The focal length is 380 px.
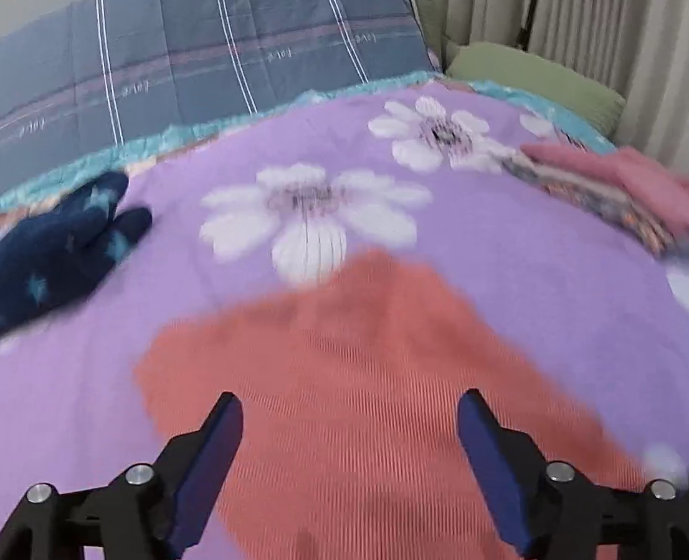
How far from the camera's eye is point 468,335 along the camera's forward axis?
0.23 m

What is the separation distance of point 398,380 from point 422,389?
0.01 meters

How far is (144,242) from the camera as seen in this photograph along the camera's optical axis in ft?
1.22

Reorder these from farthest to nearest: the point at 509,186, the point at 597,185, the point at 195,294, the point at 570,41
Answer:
the point at 570,41 → the point at 509,186 → the point at 597,185 → the point at 195,294

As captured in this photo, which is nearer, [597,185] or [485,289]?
[485,289]

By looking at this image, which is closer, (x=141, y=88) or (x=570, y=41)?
(x=141, y=88)

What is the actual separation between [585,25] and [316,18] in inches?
30.46

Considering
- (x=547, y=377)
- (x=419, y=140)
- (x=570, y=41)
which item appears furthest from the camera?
(x=570, y=41)

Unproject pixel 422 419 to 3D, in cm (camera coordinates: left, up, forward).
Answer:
(-4.3, -7.8, 20.2)

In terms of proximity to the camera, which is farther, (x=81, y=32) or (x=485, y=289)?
(x=81, y=32)

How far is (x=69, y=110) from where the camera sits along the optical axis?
1.999ft

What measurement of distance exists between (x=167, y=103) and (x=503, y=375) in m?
0.83

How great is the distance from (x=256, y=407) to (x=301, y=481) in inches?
2.16

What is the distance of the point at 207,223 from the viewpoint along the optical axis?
346mm

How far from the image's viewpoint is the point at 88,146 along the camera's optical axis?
63.1 cm

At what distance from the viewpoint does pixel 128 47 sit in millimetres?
662

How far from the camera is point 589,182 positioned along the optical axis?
0.38m

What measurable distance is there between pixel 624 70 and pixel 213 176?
1097mm

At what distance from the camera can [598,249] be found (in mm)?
309

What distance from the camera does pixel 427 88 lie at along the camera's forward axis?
0.75 meters

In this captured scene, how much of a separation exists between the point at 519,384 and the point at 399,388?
0.07 meters

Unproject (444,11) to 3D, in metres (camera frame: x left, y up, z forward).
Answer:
(-0.378, 1.050, 1.187)

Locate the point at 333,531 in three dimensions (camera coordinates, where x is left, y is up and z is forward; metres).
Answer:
(0.006, -0.123, 0.159)
